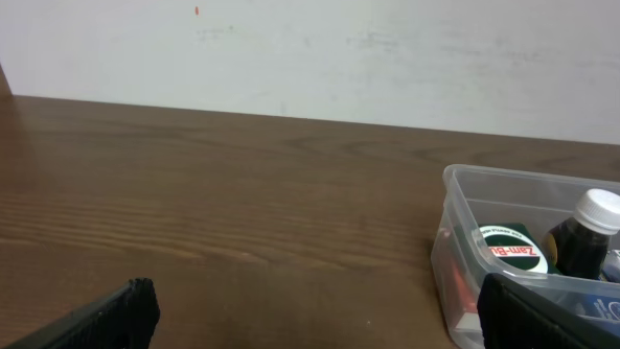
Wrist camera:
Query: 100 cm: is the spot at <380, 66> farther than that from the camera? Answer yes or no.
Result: no
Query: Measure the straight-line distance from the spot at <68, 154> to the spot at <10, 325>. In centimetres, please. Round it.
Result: roughly 27 cm
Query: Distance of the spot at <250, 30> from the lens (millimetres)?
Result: roughly 522 mm
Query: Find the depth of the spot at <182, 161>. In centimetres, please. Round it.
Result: roughly 46 cm
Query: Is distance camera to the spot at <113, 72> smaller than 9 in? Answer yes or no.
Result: no
